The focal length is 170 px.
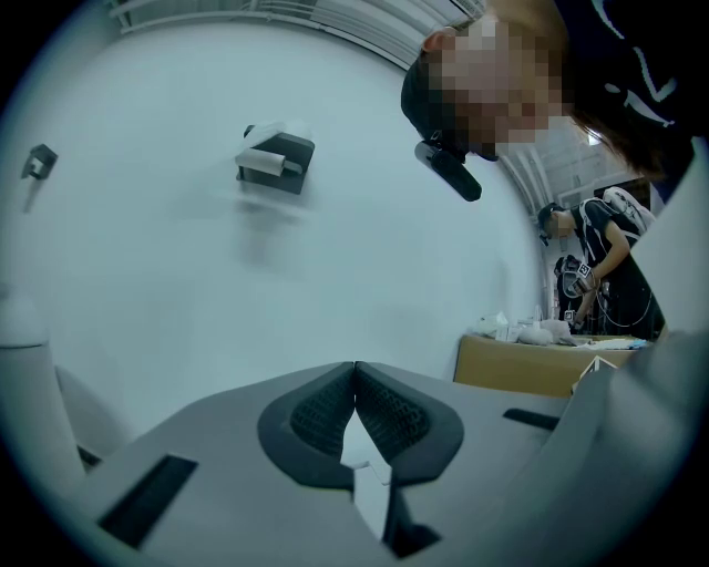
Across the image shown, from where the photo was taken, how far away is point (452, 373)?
628 millimetres

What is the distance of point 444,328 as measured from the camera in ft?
1.990

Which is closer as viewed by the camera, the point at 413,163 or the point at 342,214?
the point at 342,214

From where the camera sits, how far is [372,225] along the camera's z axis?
1.627ft

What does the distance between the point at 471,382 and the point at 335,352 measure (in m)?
0.604

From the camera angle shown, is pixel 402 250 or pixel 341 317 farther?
pixel 402 250

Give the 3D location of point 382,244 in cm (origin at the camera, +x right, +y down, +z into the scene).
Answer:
(8.2, -11.4, 50.6)

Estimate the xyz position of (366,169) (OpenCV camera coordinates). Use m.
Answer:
(0.033, -0.375, 0.503)

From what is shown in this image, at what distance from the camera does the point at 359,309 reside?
461 mm

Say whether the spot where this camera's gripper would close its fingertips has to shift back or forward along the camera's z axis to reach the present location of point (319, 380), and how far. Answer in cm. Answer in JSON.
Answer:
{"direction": "back", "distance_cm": 2.8}

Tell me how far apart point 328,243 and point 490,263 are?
0.923 meters

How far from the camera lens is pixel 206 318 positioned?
1.000ft

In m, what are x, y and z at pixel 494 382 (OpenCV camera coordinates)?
(0.525, 0.387, 0.469)

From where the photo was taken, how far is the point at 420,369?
54.7cm

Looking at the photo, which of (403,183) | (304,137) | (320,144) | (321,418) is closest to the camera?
(321,418)

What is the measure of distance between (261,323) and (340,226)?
0.325 metres

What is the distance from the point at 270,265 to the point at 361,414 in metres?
0.372

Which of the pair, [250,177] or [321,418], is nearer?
[321,418]

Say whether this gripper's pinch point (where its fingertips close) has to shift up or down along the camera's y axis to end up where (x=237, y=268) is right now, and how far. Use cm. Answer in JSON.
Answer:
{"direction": "up", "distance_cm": 8.3}

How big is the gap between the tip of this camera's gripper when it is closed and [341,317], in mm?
336

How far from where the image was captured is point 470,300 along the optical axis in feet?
2.275

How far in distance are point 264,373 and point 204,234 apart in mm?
368

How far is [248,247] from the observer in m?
0.355

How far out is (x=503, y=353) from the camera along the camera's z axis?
1.541 feet

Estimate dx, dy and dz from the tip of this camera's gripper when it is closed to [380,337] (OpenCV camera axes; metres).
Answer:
(0.065, 0.115, 0.374)

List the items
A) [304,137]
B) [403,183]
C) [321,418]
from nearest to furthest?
[321,418] < [304,137] < [403,183]

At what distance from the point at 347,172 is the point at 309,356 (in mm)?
549
